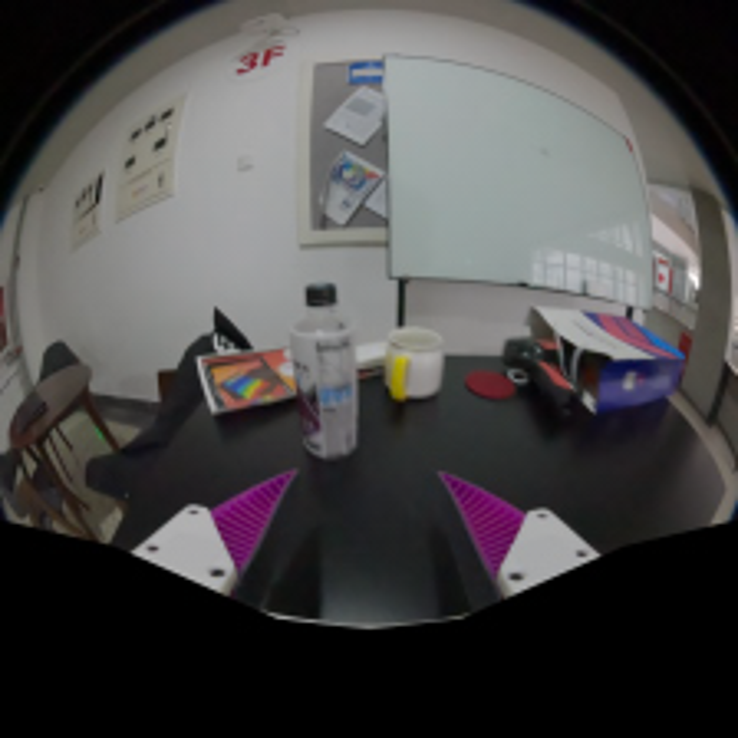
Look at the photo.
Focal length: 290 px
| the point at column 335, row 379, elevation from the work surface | 10 cm. |
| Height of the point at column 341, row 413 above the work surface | 6 cm. |
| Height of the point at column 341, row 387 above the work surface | 9 cm. |
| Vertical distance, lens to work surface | 23 cm. |
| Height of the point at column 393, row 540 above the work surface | 0 cm. |
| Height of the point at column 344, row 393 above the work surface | 8 cm. |
